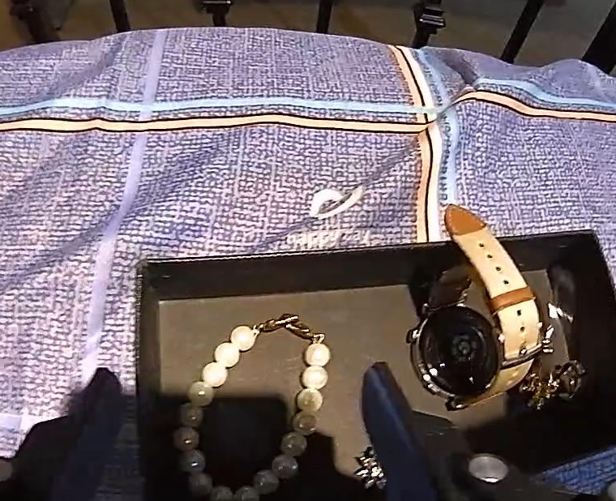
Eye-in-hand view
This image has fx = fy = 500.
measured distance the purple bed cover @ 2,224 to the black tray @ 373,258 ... 17 cm
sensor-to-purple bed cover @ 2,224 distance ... 21 cm
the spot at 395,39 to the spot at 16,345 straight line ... 101 cm
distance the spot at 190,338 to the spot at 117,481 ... 7 cm
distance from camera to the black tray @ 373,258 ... 19 cm
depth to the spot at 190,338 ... 20 cm
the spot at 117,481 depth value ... 17 cm
